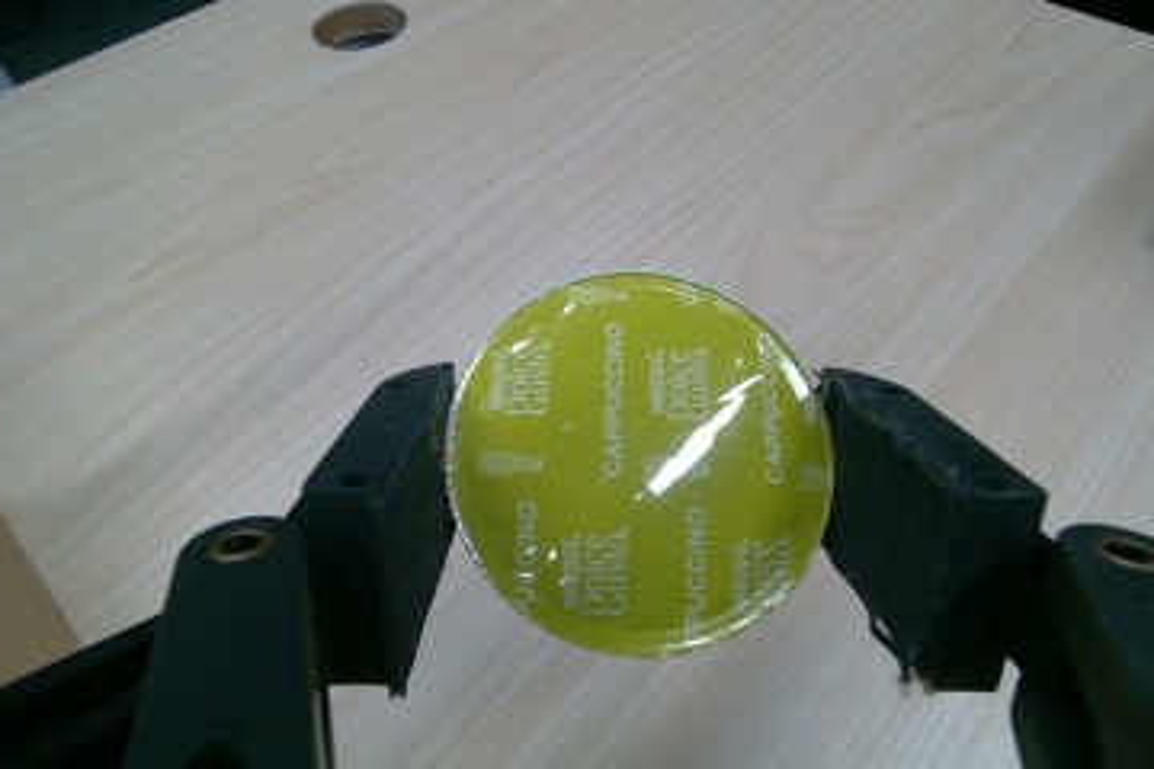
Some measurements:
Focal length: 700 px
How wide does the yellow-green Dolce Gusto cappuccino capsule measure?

Looks like 0.048 m.

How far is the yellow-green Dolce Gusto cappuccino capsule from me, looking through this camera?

Somewhere near 0.085 m.

